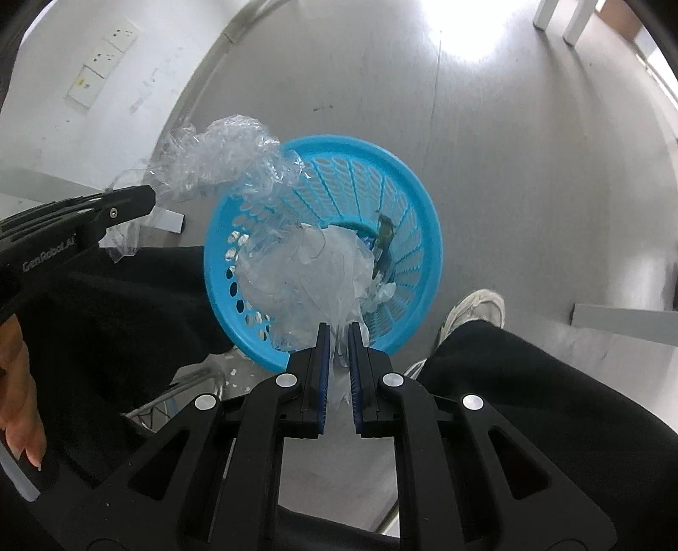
### So how far is the spot at pixel (251, 108) from the spot at pixel (550, 308), in centimetres?
Around 88.9 cm.

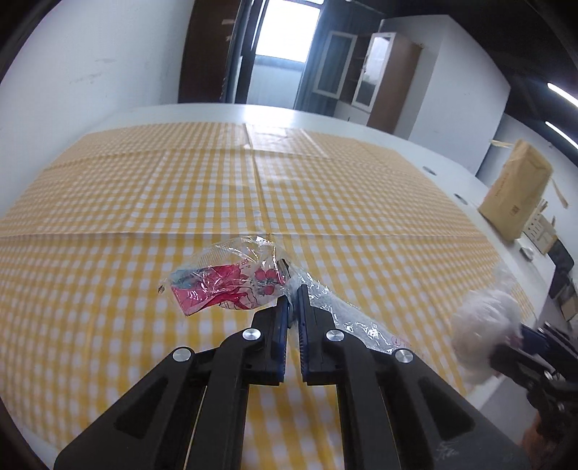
### So how far is the spot at pixel (376, 72) from the spot at pixel (303, 81), in centimetres?
Around 118.9 cm.

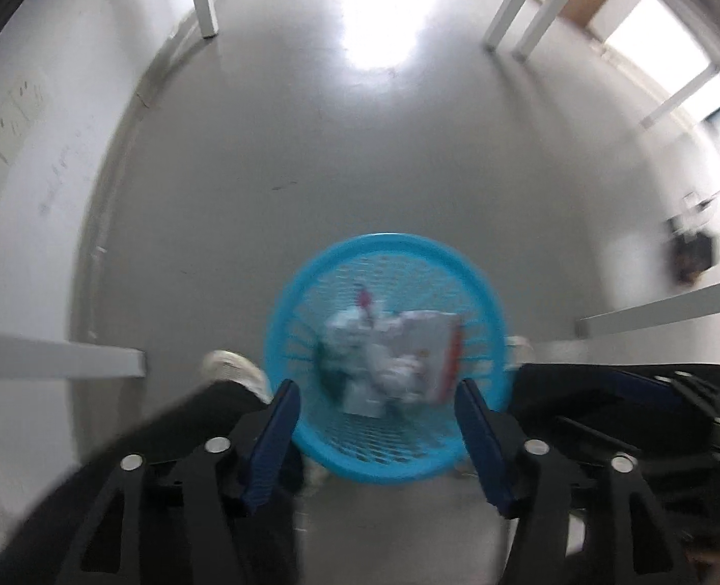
### So how far is the spot at pixel (590, 195) from the spot at pixel (470, 215), in centimetres?
Around 48.4 cm.

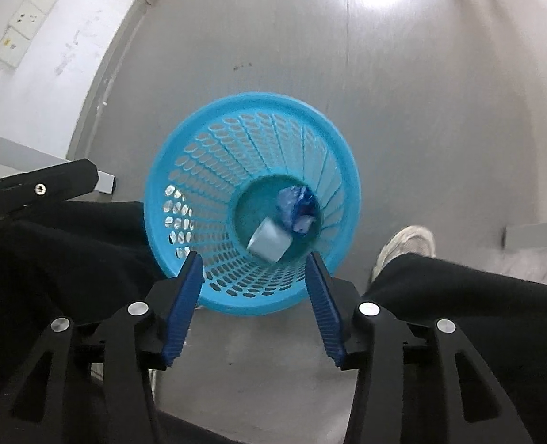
### So how far is the spot at pixel (127, 310) from the spot at pixel (179, 399), in centimetres?
Around 67.3 cm.

